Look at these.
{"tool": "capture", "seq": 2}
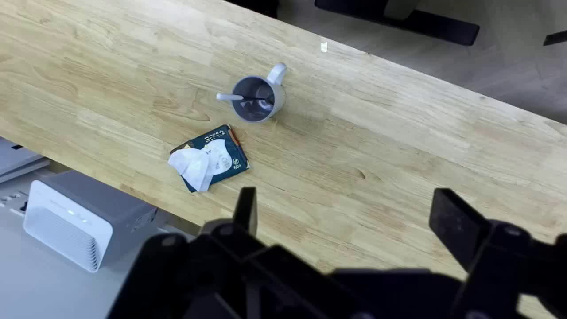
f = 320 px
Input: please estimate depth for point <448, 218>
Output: That's 144 mm.
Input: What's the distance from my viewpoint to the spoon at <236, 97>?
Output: Roughly 583 mm.
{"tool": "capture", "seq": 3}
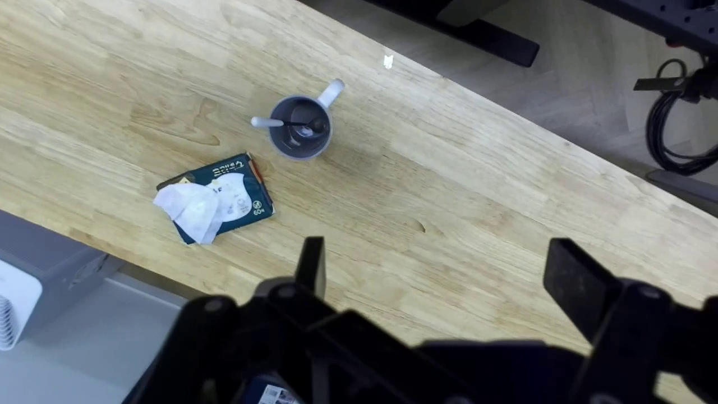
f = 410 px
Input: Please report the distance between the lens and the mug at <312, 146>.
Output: Looks like 592 mm.
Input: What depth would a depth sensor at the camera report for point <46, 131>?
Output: Approximately 661 mm.
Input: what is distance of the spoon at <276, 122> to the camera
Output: About 531 mm.
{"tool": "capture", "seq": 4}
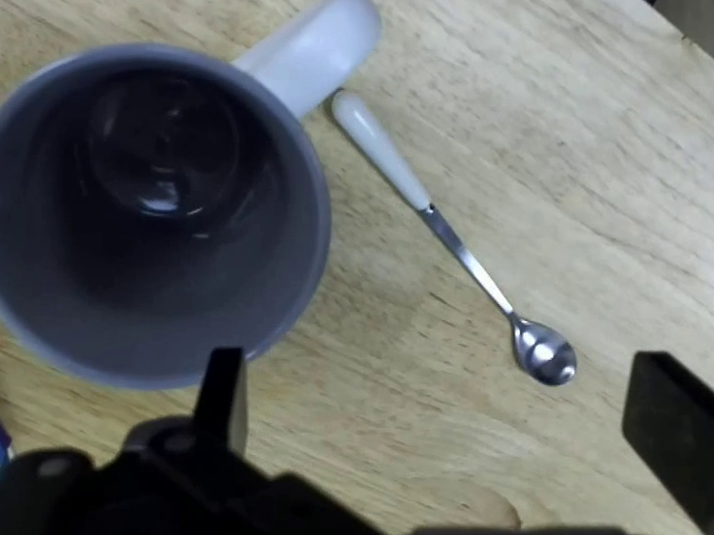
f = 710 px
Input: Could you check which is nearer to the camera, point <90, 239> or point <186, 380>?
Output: Looks like point <186, 380>.
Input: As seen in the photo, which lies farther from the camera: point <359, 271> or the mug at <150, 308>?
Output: The more distant is point <359, 271>.
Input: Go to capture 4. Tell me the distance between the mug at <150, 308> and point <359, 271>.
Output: Looks like 127 mm.
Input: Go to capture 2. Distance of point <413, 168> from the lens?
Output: 678 mm, roughly.
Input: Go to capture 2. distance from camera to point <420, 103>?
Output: About 646 mm from the camera.
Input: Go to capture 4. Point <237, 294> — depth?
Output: The camera is 211 mm from point <237, 294>.
